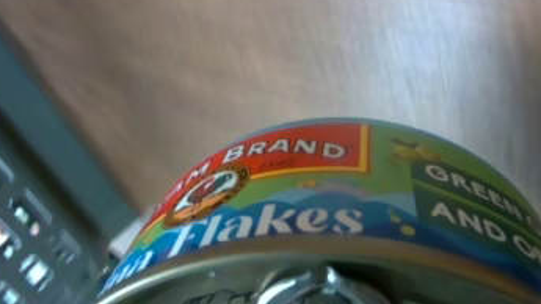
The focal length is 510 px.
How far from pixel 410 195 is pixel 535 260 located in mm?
18

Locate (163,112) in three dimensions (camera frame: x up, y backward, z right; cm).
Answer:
(1.6, -21.5, -4.2)

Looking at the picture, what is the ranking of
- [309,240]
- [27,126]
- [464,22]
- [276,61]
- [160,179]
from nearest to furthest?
[309,240] → [464,22] → [276,61] → [160,179] → [27,126]

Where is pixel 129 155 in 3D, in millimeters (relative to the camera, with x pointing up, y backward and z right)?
(-3, -297, -78)

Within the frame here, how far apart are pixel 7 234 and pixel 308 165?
31.2cm

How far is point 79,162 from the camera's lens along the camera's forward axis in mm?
359

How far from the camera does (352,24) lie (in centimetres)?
10.5

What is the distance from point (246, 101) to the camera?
158 mm

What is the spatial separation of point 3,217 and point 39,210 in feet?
0.069

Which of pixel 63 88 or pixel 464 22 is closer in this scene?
pixel 464 22

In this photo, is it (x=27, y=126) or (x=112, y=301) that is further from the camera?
(x=27, y=126)

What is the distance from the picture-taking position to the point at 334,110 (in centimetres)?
12.8

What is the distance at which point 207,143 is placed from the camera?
20.3 centimetres

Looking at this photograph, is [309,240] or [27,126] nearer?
[309,240]

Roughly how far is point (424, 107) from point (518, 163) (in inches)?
0.88

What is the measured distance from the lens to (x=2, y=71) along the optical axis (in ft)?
1.059

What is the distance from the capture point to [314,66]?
0.405ft

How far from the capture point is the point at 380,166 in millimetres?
66

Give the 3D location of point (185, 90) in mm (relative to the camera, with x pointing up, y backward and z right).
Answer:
(21, -186, -29)

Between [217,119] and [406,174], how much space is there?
125 mm

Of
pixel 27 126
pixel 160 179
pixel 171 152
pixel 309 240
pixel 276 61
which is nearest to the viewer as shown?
pixel 309 240

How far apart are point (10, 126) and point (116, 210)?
92 millimetres

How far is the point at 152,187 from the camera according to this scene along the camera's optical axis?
0.309 metres
